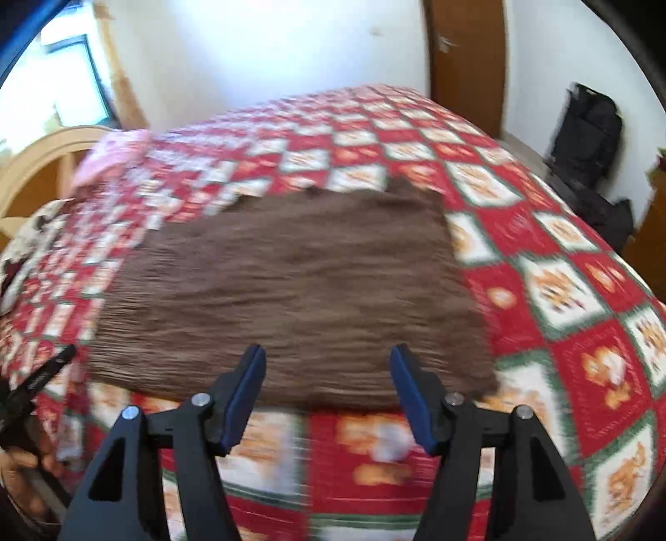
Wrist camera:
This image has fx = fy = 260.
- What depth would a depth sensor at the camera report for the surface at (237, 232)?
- 299mm.
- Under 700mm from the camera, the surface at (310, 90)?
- No.
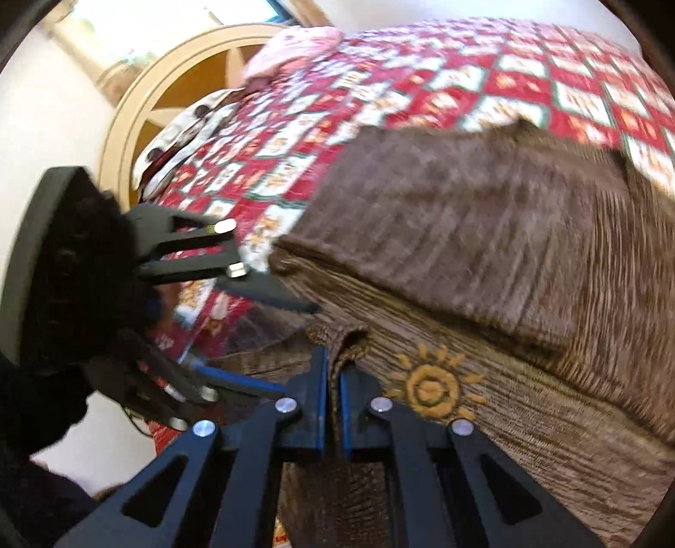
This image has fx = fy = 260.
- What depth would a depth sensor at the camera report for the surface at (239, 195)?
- 356mm.
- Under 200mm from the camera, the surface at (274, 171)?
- No.
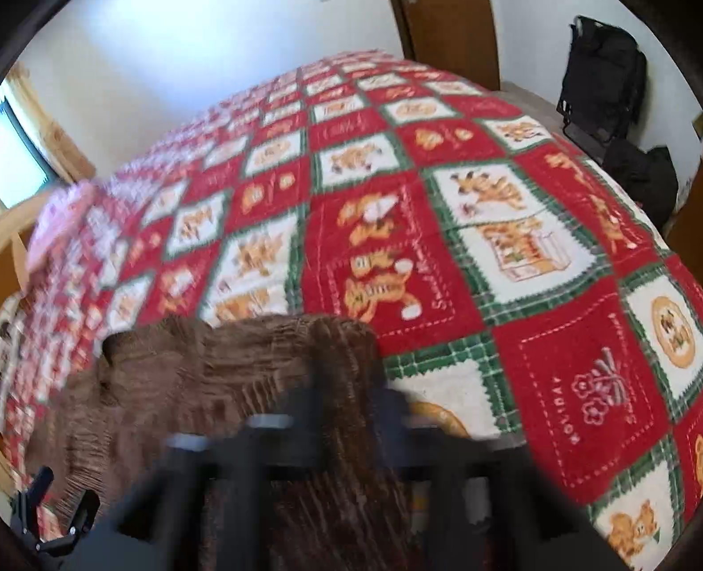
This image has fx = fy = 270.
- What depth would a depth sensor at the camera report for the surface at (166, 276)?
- 227mm.
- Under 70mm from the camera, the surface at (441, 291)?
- No.
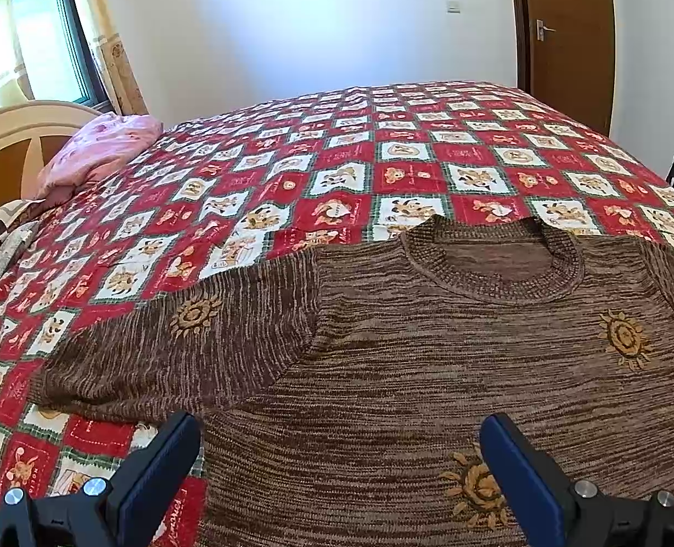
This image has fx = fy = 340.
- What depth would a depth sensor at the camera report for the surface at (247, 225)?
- 400mm.
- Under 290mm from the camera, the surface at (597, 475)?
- Yes.
